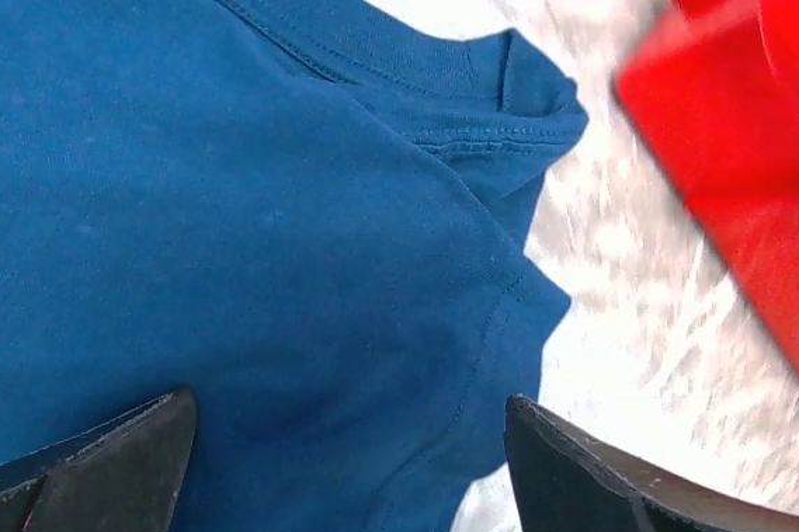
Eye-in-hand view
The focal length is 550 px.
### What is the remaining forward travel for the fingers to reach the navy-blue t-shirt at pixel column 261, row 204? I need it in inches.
1.6 inches

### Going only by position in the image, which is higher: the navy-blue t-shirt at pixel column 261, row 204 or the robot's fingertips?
The navy-blue t-shirt at pixel column 261, row 204

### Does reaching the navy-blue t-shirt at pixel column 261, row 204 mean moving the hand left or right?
Left

